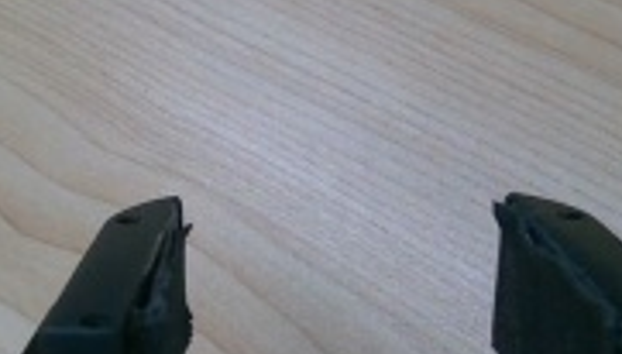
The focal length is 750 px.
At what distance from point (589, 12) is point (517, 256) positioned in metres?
0.110

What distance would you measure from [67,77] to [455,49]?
98 millimetres

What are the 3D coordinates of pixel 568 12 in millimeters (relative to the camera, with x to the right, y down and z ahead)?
(62, -40, 185)

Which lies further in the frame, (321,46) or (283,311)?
(321,46)

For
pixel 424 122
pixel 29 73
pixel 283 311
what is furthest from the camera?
pixel 29 73

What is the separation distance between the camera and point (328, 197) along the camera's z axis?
0.165m

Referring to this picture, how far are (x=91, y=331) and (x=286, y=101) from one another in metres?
0.117

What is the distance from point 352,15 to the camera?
7.56 inches

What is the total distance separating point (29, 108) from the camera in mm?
188

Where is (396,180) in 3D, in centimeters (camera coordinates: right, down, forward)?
(1.9, 0.1, 16.6)

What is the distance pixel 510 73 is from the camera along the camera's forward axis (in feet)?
0.582

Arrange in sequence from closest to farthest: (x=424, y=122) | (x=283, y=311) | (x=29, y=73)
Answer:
1. (x=283, y=311)
2. (x=424, y=122)
3. (x=29, y=73)

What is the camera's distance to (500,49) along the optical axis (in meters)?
0.181

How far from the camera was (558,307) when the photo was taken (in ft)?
0.272

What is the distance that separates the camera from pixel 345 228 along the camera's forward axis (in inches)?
6.32

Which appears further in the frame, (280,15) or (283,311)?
(280,15)

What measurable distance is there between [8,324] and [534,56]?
134mm

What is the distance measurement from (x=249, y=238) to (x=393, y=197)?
33 millimetres

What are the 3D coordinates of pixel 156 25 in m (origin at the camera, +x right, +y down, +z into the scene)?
(-0.041, -0.040, 0.198)

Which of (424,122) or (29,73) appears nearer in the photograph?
(424,122)

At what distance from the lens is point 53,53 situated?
19.7 cm

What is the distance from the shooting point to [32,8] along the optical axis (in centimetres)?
20.7

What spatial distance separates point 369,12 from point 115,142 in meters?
0.072
